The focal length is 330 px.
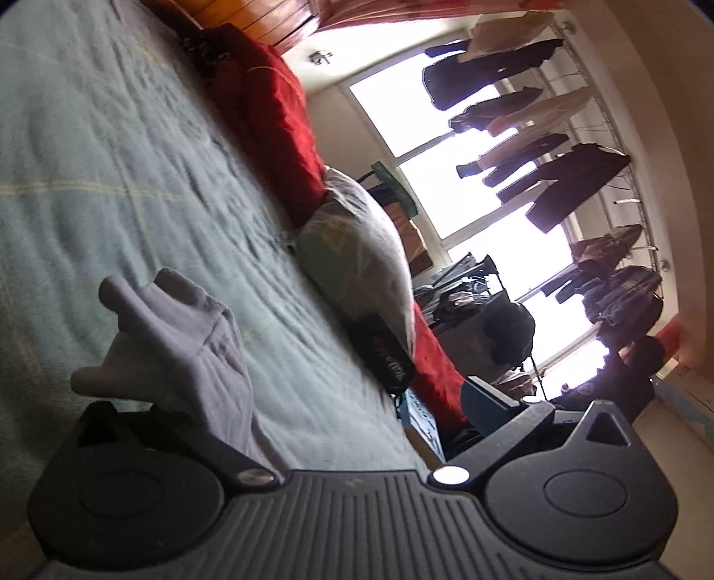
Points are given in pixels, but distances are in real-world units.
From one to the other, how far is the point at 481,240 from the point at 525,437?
2802 millimetres

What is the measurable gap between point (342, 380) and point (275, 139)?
0.60m

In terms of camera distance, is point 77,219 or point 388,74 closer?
point 77,219

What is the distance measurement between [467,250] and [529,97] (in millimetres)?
1359

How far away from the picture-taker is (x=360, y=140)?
236.2 cm

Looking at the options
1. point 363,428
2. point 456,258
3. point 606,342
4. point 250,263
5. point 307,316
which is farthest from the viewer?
point 456,258

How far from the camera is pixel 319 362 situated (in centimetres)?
46.0

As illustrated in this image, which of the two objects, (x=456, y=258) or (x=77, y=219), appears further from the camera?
(x=456, y=258)

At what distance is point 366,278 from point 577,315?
293.2cm

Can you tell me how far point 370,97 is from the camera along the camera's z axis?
2.31 metres

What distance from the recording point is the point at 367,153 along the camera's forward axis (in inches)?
94.17

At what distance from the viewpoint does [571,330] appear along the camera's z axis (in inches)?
109.28

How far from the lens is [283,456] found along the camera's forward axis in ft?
0.79

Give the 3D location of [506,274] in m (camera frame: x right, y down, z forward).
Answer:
(1.336, -0.231, 2.693)

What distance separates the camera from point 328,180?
103.8 centimetres

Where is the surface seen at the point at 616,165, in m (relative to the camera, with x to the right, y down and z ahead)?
(1.611, -0.830, 1.427)

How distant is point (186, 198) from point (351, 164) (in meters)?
2.29

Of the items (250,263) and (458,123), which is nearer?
(250,263)

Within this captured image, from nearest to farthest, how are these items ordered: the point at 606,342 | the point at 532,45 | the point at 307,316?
the point at 307,316
the point at 532,45
the point at 606,342

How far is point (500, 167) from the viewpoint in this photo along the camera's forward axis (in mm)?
1797

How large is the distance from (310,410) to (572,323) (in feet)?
10.70

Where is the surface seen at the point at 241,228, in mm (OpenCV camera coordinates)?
(-159, -103, 446)

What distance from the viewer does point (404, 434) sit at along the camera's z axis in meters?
0.68
